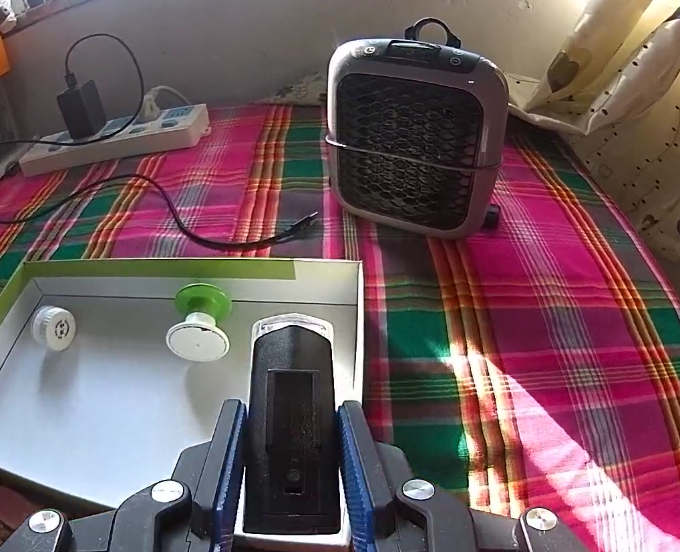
Which of these is closer to the viewer: the spot at pixel (490, 6) or the spot at pixel (472, 429)?
The spot at pixel (472, 429)
Checking: how far is the spot at pixel (339, 7) from my camera right now?
0.455 metres
Based on this photo, what's the distance between the spot at pixel (490, 6) and the spot at pixel (102, 30)?
0.540 metres
Is the camera more than 0.1 metres away from the spot at pixel (136, 247)? Reply YES or NO.
YES
Of the two, the spot at pixel (338, 123) and the spot at pixel (141, 35), which one is farther back?
The spot at pixel (141, 35)
Tell me the distance between the camera and the spot at pixel (102, 30).
0.447 metres
